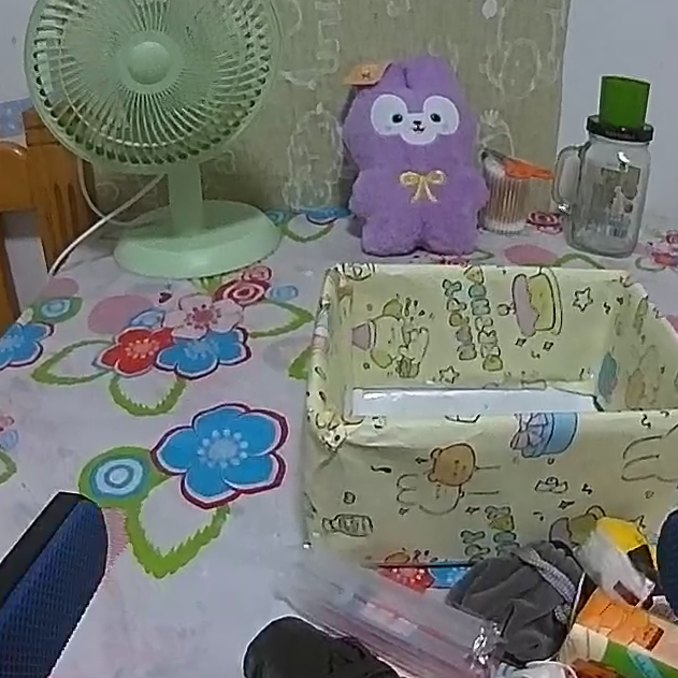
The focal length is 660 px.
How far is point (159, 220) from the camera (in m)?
0.670
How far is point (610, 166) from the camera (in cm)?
63.6
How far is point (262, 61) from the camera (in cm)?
51.4
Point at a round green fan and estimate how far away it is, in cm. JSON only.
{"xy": [155, 26], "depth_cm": 46.3}
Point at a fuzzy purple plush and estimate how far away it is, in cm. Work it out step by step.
Position in the image: (417, 191)
Edge pixels: (354, 162), (478, 151)
Span in the image = sqrt((478 - 354)^2 + (162 - 151)^2) = 124 px
Real span ≈ 12.8 cm
Distance = focal length * real span / span in the image = 660 * 12.8 / 124 = 68.1 cm
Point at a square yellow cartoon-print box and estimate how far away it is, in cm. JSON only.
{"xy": [561, 371], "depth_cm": 42.4}
